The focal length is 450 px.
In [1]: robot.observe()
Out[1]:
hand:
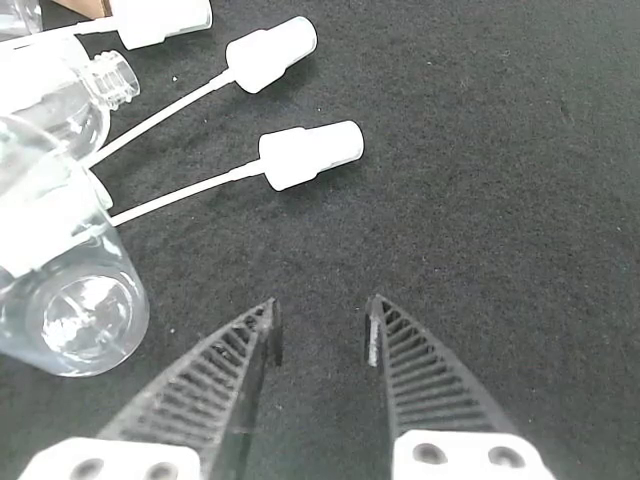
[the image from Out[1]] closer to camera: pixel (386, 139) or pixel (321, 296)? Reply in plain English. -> Pixel (321, 296), by the look of it.
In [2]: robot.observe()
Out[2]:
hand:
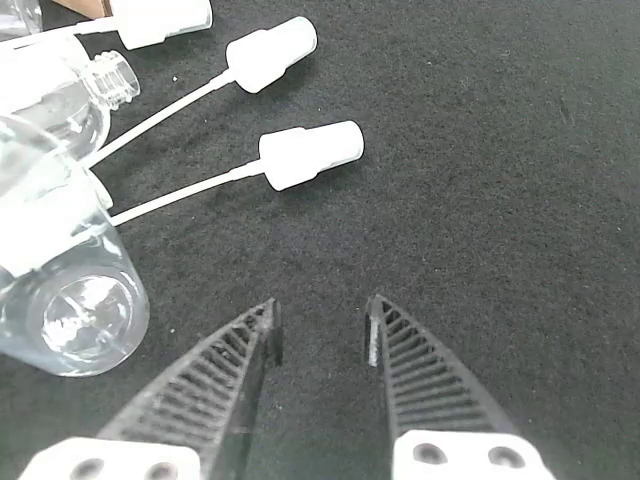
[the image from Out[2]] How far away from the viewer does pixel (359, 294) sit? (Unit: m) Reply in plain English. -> Approximately 0.184 metres.
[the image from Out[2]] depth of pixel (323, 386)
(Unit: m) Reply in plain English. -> It's 0.169 metres away.
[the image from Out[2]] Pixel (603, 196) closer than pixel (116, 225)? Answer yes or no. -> No
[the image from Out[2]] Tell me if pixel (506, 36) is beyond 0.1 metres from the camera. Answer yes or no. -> Yes
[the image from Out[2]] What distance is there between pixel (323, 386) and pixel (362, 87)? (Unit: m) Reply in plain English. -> Straight line: 0.139 metres.
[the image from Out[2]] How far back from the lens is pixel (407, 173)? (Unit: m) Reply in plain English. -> Depth: 0.208 metres.
